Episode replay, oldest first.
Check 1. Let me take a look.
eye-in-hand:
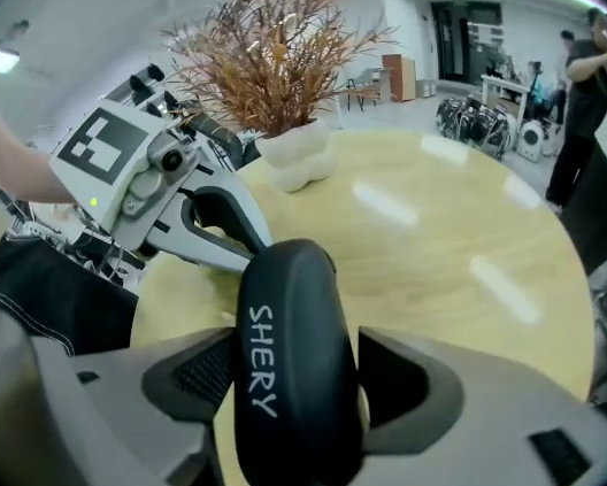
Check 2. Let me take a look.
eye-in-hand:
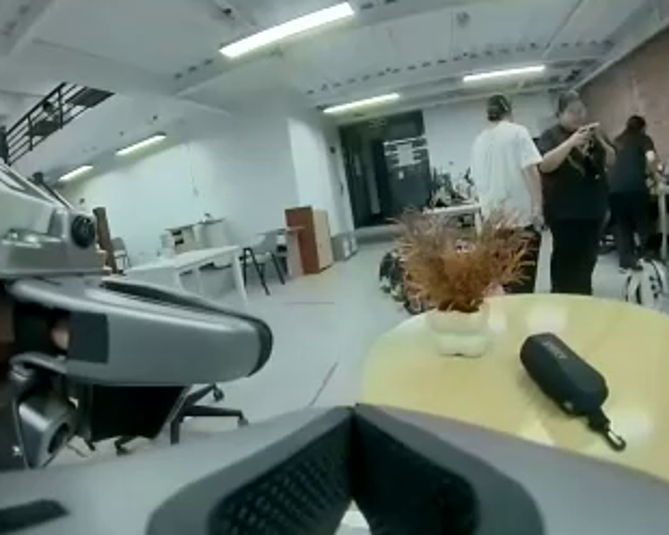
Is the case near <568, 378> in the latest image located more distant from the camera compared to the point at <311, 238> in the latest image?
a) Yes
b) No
b
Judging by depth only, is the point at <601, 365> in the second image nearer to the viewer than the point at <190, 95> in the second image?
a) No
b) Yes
b
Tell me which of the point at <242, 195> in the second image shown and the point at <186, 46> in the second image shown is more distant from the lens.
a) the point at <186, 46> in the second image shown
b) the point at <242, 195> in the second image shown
b
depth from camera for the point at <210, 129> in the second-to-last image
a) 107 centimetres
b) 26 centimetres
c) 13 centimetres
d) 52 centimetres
a
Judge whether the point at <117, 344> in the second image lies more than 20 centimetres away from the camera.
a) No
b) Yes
a
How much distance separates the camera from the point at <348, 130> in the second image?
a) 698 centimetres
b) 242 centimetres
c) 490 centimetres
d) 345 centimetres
c
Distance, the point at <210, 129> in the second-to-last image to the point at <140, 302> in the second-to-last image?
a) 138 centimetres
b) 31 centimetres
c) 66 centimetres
a
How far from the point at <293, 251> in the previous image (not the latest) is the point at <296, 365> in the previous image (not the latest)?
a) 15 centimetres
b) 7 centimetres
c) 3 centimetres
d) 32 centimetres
b
